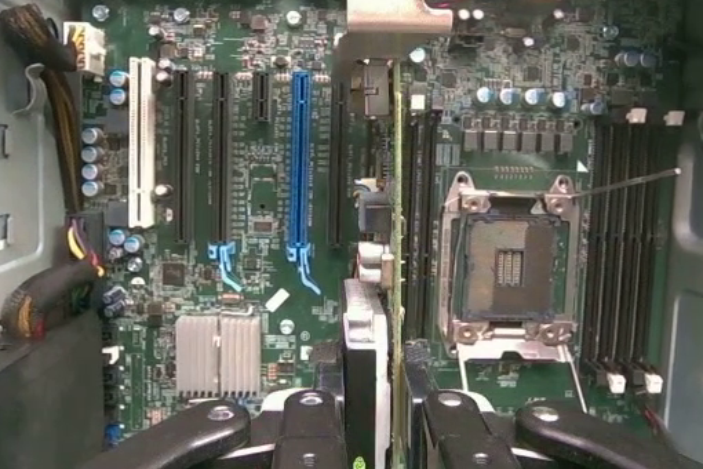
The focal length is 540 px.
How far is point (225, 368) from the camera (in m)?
0.287
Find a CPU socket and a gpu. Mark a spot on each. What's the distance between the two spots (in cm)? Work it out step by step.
CPU socket: pixel (505, 258), depth ≈ 29.7 cm
Gpu: pixel (367, 360), depth ≈ 13.2 cm
Gap across the image ≈ 8.5 cm
Depth gap = 29.7 - 13.2 = 16.5 cm
Straight-line distance = √(gap across the image² + depth gap²) = √(8.5² + 16.5²) = 18.6 cm
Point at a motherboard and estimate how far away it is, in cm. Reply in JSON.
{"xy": [258, 200], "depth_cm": 29.1}
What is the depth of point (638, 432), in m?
0.308
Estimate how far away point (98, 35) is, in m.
0.274
